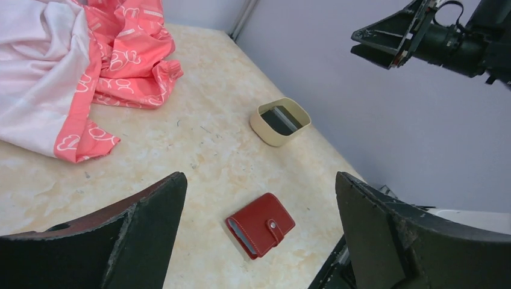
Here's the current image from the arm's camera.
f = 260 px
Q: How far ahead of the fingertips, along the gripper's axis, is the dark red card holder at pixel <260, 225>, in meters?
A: 0.084
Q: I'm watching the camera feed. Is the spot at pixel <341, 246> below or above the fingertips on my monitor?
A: below
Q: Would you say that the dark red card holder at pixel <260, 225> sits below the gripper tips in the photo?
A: yes
